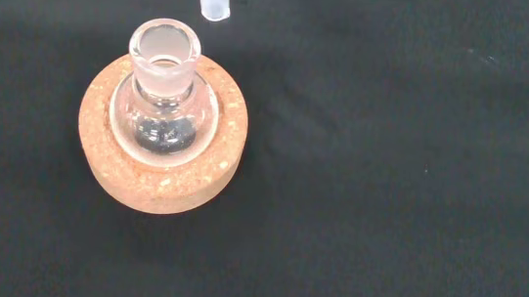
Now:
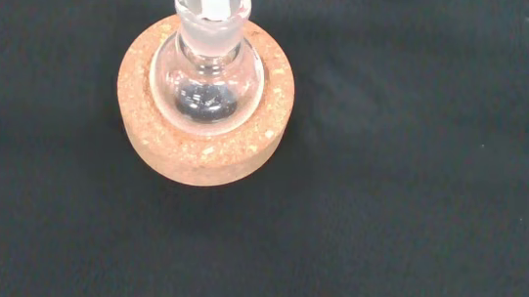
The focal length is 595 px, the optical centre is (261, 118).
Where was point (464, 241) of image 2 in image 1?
[408, 263]
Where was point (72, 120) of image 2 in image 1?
[36, 152]
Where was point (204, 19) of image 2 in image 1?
[157, 64]
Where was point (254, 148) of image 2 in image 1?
[209, 179]
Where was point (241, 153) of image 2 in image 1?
[196, 184]
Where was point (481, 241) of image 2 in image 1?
[423, 262]
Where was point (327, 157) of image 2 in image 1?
[280, 184]
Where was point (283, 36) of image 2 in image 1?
[240, 69]
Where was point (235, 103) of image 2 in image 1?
[191, 135]
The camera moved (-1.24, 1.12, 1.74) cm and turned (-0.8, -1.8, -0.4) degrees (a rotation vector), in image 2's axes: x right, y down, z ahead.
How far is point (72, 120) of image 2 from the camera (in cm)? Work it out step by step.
Match in image 1: (36, 152)
Lens distortion: small
Corrected for the turn = (36, 152) rotated by (0.8, 1.8, 0.4) degrees = (57, 142)
Parallax in y = 142 - 120 = 22 px
Pixels from centre = 142 - 118 = 24 px
Depth = (focal length · move down - pixels from centre · move ahead) / parallax = (595 · 1.12 - 24 · 1.74) / 22 = (666.4 - 41.76) / 22 = 624.64 / 22 = 28.4 cm
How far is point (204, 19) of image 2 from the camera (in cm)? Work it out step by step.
Match in image 1: (157, 64)
Lens distortion: small
Corrected for the turn = (157, 64) rotated by (0.8, 1.8, 0.4) degrees = (176, 55)
Parallax in y = 55 - 19 = 36 px
Pixels from centre = 55 - 118 = -63 px
Depth = (focal length · move down - pixels from centre · move ahead) / parallax = (595 · 1.12 - (-63) · 1.74) / 36 = (666.4 - (-109.62)) / 36 = 776.02 / 36 = 21.6 cm
